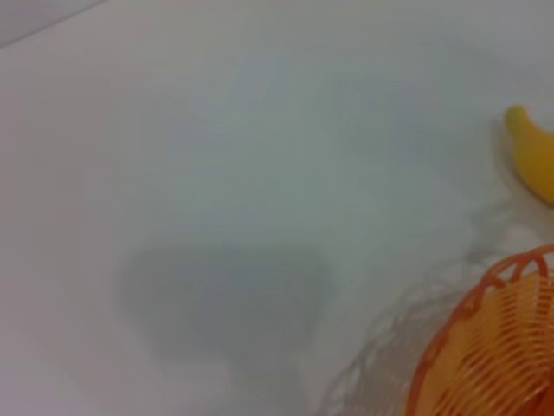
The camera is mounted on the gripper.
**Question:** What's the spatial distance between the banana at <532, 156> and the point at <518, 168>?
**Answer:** 0.013 metres.

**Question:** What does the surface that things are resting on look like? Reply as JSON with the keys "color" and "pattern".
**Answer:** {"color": "white or pale grey", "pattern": "plain"}

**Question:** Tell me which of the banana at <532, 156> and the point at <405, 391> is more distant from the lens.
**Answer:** The banana at <532, 156>.

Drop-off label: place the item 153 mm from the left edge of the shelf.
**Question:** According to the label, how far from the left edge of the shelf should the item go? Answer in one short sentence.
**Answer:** The item should go 153 mm from the left edge of the shelf.

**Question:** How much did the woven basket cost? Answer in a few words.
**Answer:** Can't tell from the photo.

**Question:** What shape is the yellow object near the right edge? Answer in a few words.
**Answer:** Long and curved.

